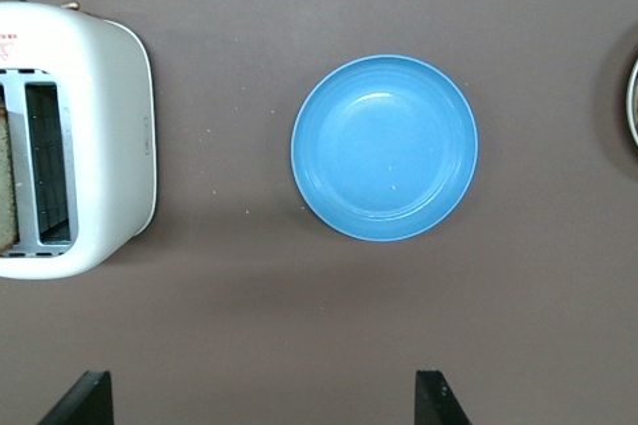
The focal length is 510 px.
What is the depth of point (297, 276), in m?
0.587
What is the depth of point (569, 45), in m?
0.548
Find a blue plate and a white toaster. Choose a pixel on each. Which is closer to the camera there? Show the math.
Blue plate: at (383, 142), depth ≈ 55.6 cm
White toaster: at (69, 74), depth ≈ 39.1 cm
Compare the depths: 39.1 < 55.6
Answer: white toaster
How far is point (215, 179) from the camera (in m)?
0.567
